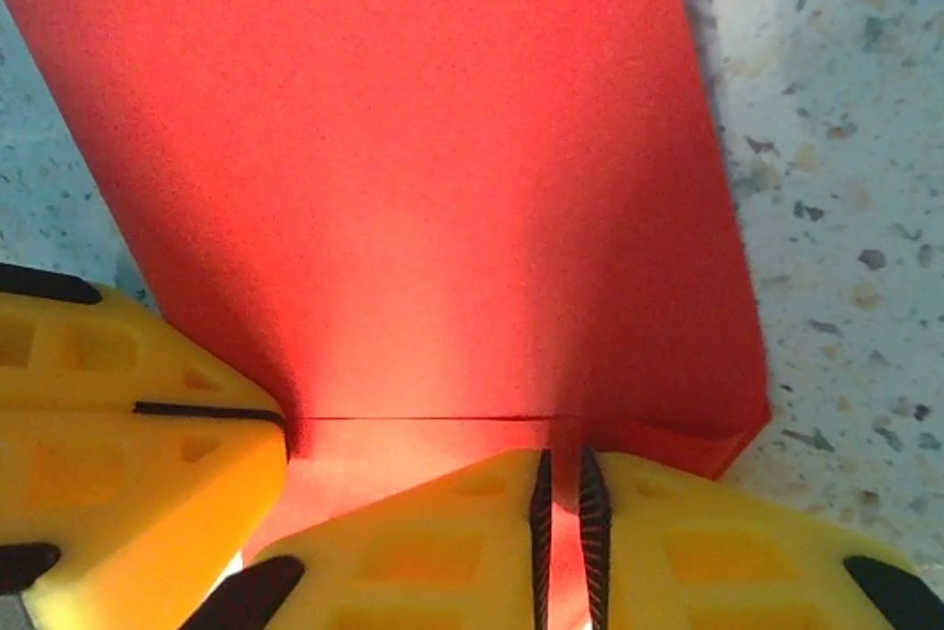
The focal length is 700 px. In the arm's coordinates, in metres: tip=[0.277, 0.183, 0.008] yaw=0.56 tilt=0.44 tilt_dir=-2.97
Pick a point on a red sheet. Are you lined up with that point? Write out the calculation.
Red sheet: pixel (361, 40)
Going straight down, the gripper lands at: (570, 483)
Offset right in the picture ≈ -0.027 m
Offset up in the picture ≈ 0.057 m
Picture right, in the arm's axes = (cos(yaw), sin(yaw)) = (cos(0.56), sin(0.56)) = (0.847, 0.531)
Picture up, in the arm's axes = (-sin(yaw), cos(yaw)) = (-0.531, 0.847)
Move = offset right * picture right + offset up * picture up = -0.027 * (0.847, 0.531) + 0.057 * (-0.531, 0.847) = (-0.053, 0.034) m
Target = tip + move = (0.277, 0.183) + (-0.053, 0.034) = (0.224, 0.217) m
Distance to move = sqrt((-0.053)^2 + 0.034^2) = 0.063 m
Lined up (within 0.02 m)? 0.063 >= 0.02, so no
